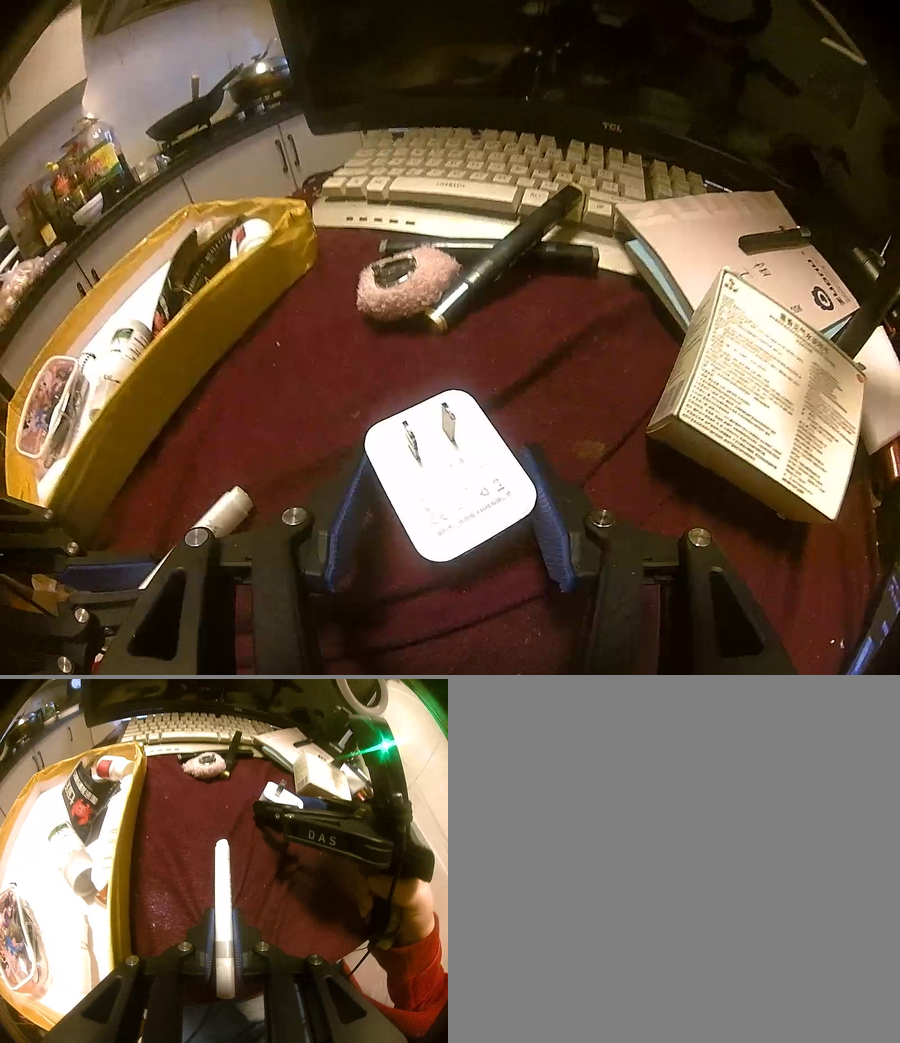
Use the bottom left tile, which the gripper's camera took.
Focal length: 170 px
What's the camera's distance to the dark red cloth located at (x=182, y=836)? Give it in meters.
roughly 0.160 meters
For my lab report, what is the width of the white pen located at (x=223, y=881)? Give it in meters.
roughly 0.011 meters
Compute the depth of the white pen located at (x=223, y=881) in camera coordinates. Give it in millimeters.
roughly 127 millimeters
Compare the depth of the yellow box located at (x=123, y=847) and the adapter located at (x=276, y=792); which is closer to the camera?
the yellow box
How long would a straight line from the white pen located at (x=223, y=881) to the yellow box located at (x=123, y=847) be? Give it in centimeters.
roughly 7.8 centimeters
